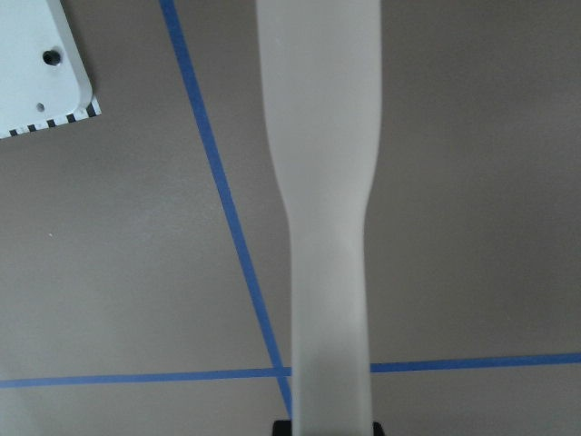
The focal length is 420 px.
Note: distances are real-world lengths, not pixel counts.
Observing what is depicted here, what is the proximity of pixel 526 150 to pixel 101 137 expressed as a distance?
31.5 cm

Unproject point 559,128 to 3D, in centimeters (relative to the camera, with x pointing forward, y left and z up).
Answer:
(27.2, -17.4, 5.7)

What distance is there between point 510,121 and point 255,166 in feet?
0.59

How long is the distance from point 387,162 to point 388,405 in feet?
0.76

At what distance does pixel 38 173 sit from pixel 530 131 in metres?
0.38

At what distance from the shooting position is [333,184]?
0.398 feet

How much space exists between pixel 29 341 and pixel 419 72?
0.46m

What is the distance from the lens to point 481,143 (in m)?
0.28

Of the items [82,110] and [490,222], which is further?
[82,110]

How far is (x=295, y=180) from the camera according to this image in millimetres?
124

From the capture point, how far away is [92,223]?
37.0cm

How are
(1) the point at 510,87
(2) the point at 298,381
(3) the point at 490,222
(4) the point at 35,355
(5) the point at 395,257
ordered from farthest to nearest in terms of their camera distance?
(4) the point at 35,355 > (5) the point at 395,257 > (3) the point at 490,222 > (1) the point at 510,87 > (2) the point at 298,381

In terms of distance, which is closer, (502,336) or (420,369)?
(502,336)

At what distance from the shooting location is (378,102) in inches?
5.13

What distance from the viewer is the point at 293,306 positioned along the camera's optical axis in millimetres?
125

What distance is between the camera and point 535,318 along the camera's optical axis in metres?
0.33

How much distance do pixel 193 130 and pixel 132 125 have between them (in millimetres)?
51

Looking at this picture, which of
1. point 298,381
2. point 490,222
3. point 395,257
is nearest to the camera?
point 298,381

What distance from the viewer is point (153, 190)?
1.134 ft

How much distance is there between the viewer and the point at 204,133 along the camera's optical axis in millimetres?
319

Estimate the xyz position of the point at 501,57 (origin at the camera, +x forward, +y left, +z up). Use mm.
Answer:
(263, -132, 100)

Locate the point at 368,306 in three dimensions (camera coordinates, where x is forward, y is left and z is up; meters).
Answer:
(0.350, -0.064, -0.075)

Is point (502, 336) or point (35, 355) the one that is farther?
point (35, 355)
